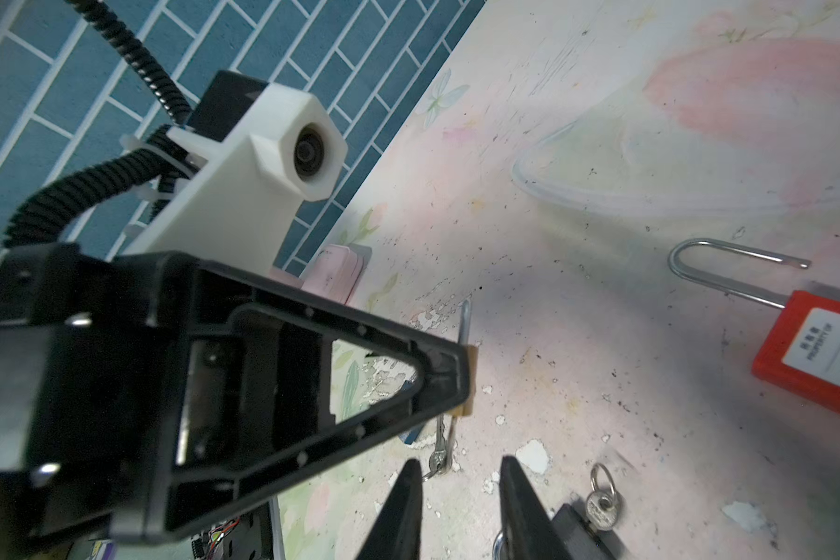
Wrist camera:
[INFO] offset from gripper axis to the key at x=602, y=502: Right: 8.1 cm and down: 8.4 cm.
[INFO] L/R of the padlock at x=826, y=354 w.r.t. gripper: Right.
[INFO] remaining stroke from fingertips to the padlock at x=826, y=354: 4.2 cm.
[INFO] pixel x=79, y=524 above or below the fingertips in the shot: Below.
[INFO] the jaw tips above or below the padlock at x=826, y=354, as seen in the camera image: Below.
